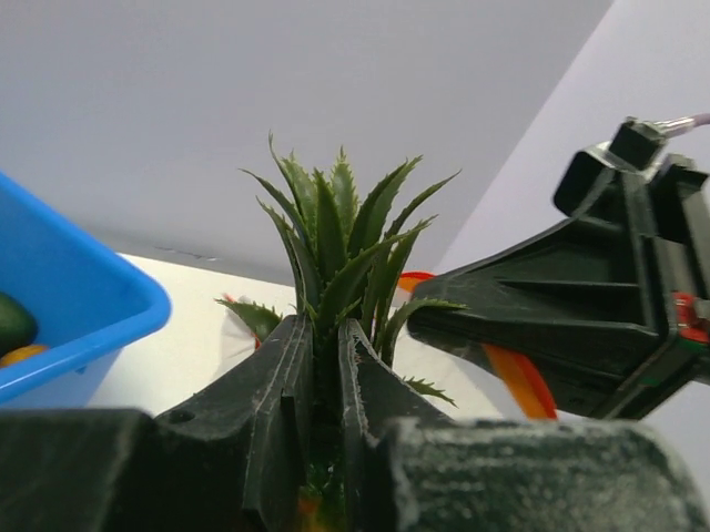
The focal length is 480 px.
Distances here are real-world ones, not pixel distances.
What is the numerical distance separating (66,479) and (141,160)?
66.9 cm

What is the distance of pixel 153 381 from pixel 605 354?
0.419 m

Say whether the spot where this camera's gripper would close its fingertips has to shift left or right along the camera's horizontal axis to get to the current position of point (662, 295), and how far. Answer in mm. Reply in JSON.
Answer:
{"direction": "right", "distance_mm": 113}

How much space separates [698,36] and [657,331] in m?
0.808

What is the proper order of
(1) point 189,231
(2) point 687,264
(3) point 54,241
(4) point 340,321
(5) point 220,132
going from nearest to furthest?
(4) point 340,321 < (2) point 687,264 < (3) point 54,241 < (5) point 220,132 < (1) point 189,231

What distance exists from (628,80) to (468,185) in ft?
1.004

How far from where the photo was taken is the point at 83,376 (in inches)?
12.55

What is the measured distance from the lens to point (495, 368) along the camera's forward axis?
18.1 centimetres

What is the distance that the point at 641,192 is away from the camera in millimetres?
210

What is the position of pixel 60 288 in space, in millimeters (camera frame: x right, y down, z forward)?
(-241, 19, 384)

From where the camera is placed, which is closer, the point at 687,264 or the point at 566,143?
the point at 687,264

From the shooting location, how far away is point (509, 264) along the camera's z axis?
0.194m

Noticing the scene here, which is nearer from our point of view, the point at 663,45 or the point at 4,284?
the point at 4,284

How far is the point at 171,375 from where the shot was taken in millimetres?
483

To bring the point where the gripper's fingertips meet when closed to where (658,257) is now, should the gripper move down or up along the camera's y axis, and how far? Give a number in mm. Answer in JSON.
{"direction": "up", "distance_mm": 21}

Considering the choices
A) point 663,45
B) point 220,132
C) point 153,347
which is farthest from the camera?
point 663,45

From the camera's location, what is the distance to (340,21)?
64.9 cm

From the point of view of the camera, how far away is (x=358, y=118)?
74.3cm

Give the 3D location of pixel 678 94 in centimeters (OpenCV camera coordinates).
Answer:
(49.2, -26.1, 74.2)

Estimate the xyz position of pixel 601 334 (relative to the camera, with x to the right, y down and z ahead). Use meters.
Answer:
(0.081, 0.023, 0.160)

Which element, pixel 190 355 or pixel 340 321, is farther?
pixel 190 355

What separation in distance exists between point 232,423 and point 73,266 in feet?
1.233

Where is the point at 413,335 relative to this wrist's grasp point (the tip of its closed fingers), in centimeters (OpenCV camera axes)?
(3.1, 0.9, 3.8)

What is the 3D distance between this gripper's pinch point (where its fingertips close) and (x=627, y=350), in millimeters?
101

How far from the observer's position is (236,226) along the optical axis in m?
0.746

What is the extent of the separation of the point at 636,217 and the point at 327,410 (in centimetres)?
14.8

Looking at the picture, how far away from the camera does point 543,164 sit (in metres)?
0.886
